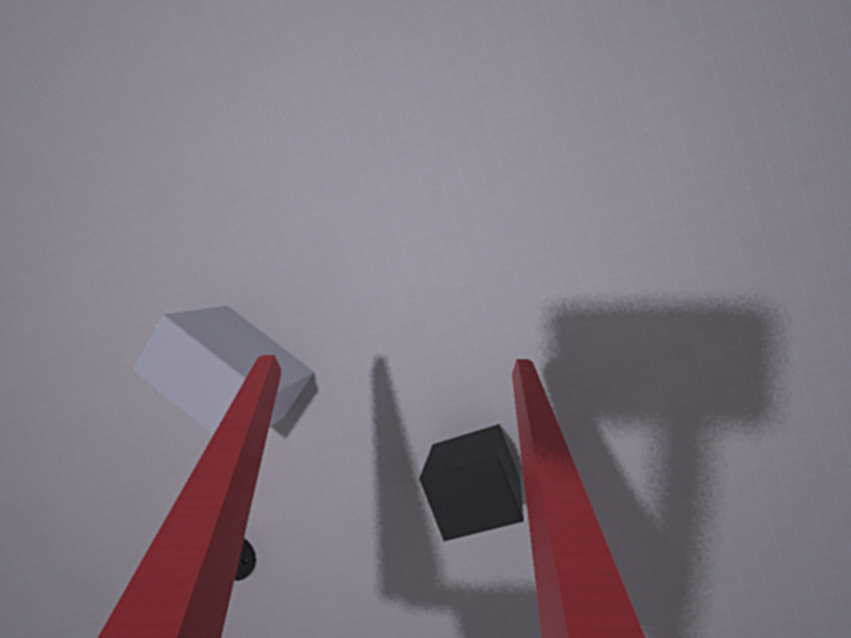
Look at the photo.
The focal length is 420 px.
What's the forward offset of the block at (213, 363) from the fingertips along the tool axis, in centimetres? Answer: 2.8 cm
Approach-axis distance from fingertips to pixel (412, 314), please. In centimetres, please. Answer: 6.4 cm
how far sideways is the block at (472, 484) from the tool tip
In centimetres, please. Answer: 2.9 cm to the right
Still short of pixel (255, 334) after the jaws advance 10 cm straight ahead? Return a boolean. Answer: False
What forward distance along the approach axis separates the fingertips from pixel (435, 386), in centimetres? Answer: 3.7 cm
